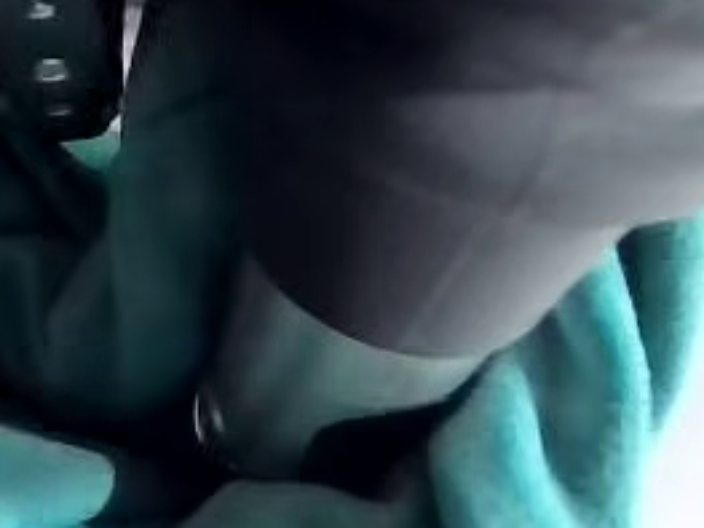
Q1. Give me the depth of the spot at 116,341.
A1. 0.082 metres

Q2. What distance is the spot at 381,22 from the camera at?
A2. 0.067 metres

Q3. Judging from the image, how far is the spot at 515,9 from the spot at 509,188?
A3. 0.017 metres

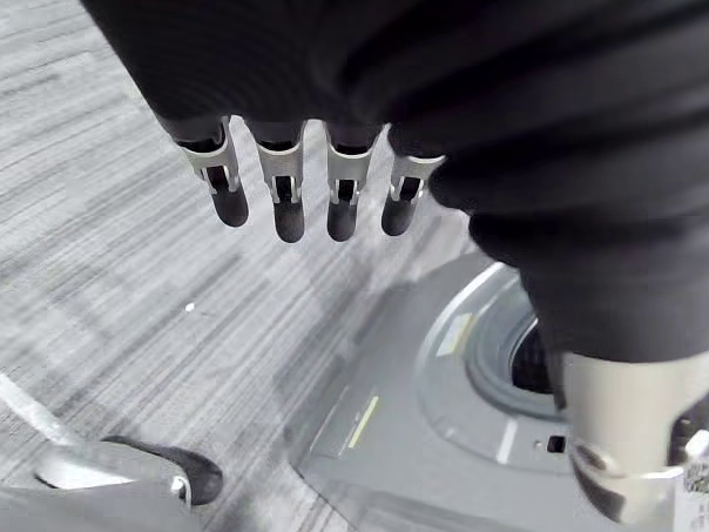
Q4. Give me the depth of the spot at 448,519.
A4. 0.356 metres

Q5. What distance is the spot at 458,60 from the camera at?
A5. 0.050 metres

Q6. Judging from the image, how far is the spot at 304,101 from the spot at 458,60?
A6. 0.037 metres

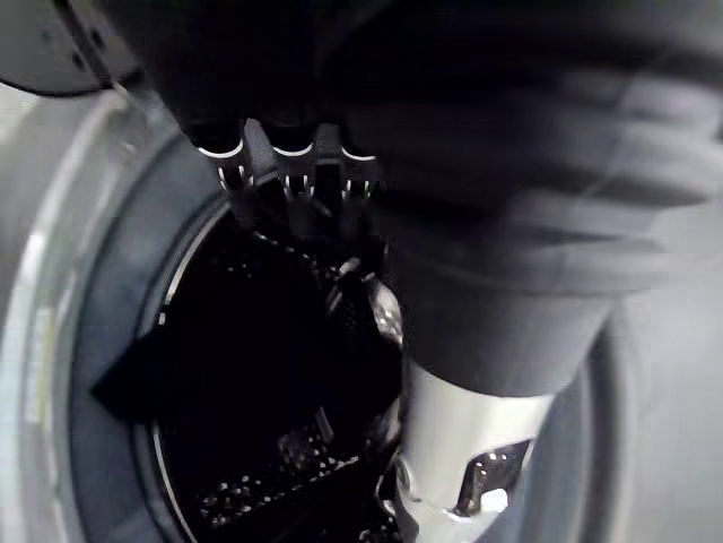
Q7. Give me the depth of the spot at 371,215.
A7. 0.072 metres

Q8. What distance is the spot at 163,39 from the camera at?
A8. 0.061 metres

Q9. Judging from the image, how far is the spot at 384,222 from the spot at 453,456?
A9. 0.061 metres

